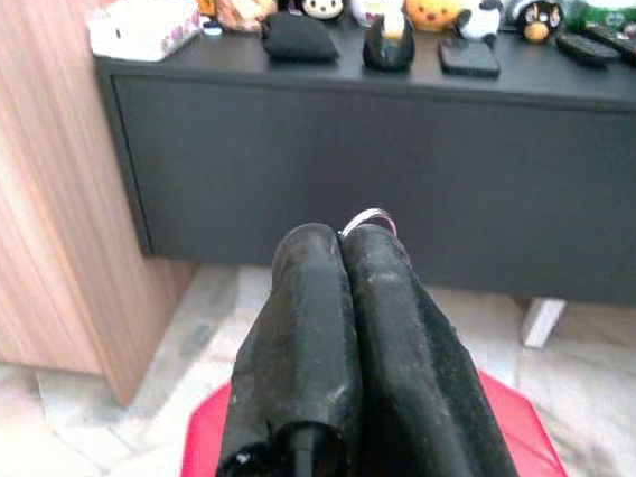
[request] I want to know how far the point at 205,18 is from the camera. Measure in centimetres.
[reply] Its depth is about 75.3 centimetres.
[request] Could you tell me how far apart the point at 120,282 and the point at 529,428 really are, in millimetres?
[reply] Just about 605 millimetres.
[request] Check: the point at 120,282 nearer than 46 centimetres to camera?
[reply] No.
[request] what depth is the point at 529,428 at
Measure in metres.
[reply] 0.338 metres, roughly.
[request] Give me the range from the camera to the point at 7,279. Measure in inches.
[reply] 24.1 inches.
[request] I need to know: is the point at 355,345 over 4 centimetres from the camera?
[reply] Yes.
